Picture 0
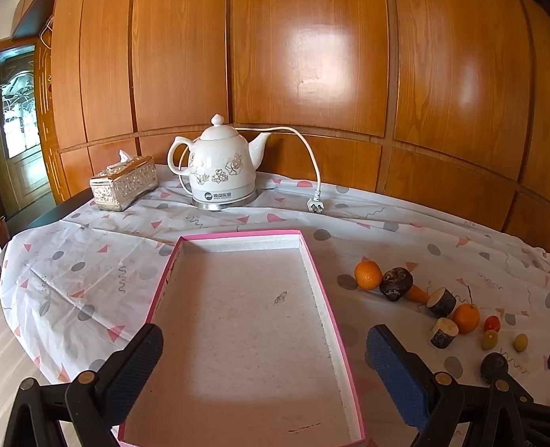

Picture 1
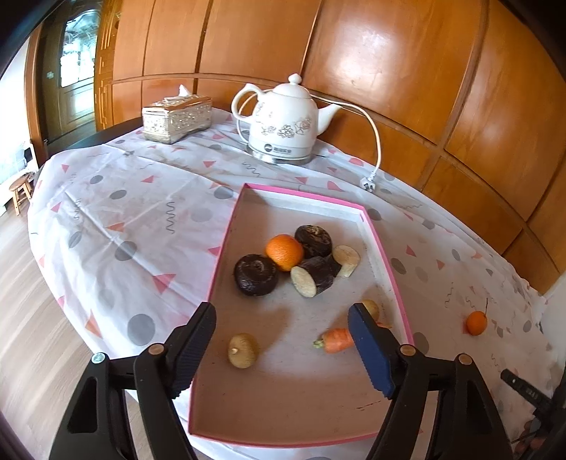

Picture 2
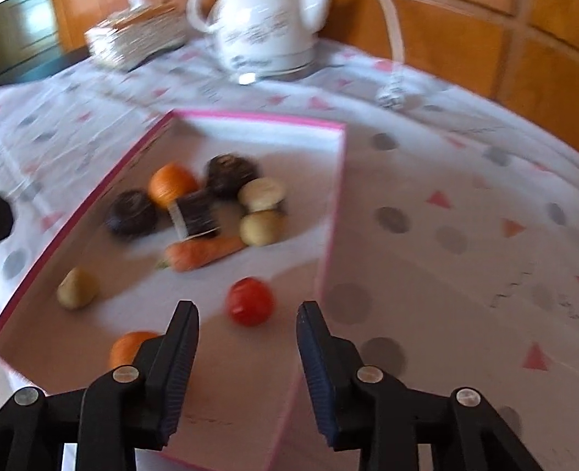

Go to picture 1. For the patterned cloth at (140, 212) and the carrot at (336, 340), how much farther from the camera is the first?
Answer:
The patterned cloth at (140, 212) sits 9 cm further back.
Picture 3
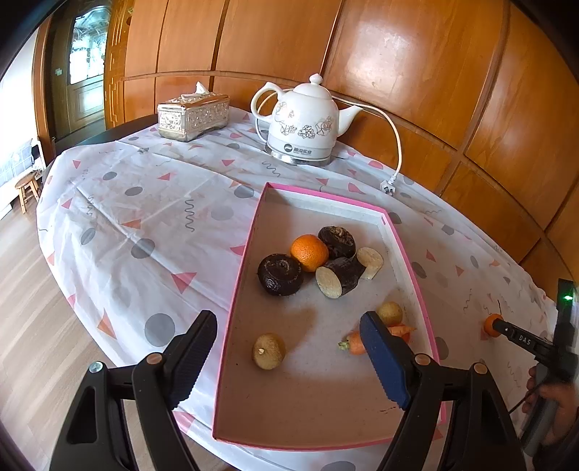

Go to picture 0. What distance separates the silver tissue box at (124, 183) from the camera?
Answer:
It's about 52 cm away.
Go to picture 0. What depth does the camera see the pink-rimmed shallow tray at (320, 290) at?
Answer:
Roughly 26 cm.
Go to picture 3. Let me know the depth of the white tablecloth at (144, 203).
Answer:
It's 27 cm away.
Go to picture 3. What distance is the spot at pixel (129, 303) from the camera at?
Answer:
Somewhere near 17 cm.
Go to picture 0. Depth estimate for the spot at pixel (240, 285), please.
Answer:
That's 30 cm.
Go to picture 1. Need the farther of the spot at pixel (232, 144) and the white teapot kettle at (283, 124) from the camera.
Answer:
The spot at pixel (232, 144).
